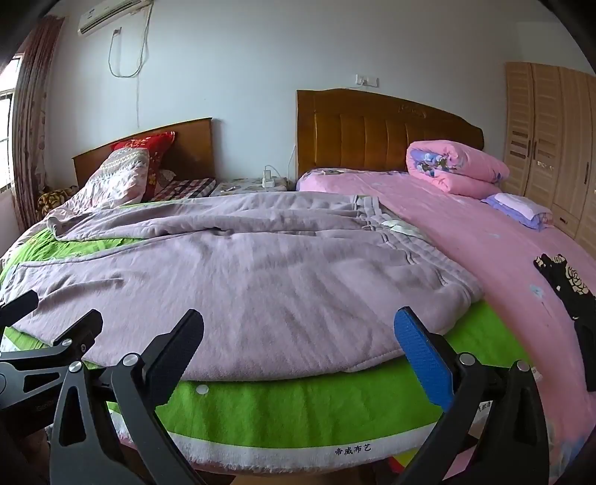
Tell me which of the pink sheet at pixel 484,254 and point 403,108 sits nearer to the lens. The pink sheet at pixel 484,254, it seems.
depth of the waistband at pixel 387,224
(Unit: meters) Close to 0.380 m.
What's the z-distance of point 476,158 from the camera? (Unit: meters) Around 1.047 m.
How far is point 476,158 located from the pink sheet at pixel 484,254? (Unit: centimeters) I get 98.1 cm.
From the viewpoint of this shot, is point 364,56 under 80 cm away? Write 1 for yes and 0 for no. 0
